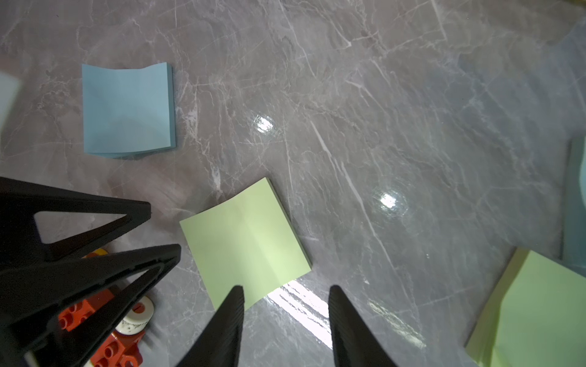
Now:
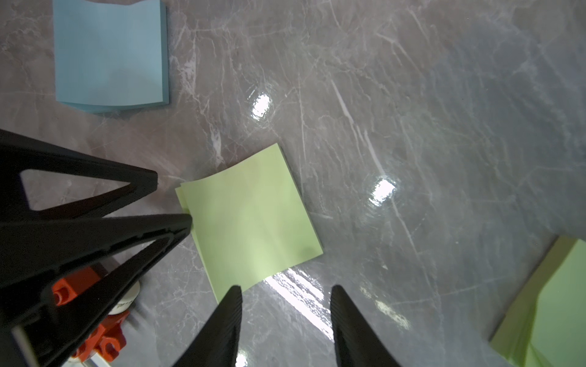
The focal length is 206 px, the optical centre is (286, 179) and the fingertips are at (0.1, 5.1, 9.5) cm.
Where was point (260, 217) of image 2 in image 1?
[255, 241]
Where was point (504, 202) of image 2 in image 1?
[466, 220]
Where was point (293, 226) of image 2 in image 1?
[283, 248]
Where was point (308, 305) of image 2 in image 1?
[301, 319]
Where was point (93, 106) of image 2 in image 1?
[112, 153]
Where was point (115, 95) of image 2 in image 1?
[130, 142]
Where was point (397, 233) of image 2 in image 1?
[375, 251]
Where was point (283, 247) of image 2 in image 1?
[276, 268]
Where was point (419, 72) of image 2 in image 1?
[384, 111]
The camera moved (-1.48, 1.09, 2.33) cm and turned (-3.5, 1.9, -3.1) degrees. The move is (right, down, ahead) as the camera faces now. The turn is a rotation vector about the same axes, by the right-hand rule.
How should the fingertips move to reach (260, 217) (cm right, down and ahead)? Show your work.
In image 1: (255, 241)
Lens distortion: small
Without the rotation = (255, 241) rotated by (3.5, -1.9, 3.1) degrees = (246, 226)
Shift in x = 246 - 260 = -14 px
Pixels from centre = 246 - 286 = -40 px
Depth = (focal length · move right - pixels from centre · move ahead) / shift = (206 · (-1.48) - (-40) · 2.33) / (-14) = (-304.88 - (-93.2)) / (-14) = -211.68 / (-14) = 15.1 cm
Right of the camera ≈ -1.9 cm
Down from the camera ≈ 2.6 cm
Offset = (right, down, depth) - fingertips = (-1.9, 2.6, 15.1) - (0.1, 5.1, 9.5) = (-2.0, -2.5, 5.6) cm
Would the fingertips close on that exact spot? no
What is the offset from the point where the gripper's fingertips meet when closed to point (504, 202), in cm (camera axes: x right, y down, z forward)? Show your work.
In image 1: (466, 220)
Lens distortion: small
Without the rotation = (466, 220) rotated by (3.5, -1.9, 3.1) degrees = (450, 215)
Shift in x = 450 - 504 = -54 px
Pixels from centre = 450 - 286 = 164 px
Depth = (focal length · move right - pixels from centre · move ahead) / shift = (206 · (-1.48) - 164 · 2.33) / (-54) = (-304.88 - 382.12) / (-54) = -687 / (-54) = 12.7 cm
Right of the camera = (x - centre x) · depth / focal length = (504 - 286) · 12.7 / 206 = 13.4 cm
Down from the camera = (y - centre y) · depth / focal length = (202 - 179) · 12.7 / 206 = 1.4 cm
Offset = (right, down, depth) - fingertips = (13.4, 1.4, 12.7) - (0.1, 5.1, 9.5) = (13.3, -3.7, 3.2) cm
Would the fingertips close on that exact spot? no
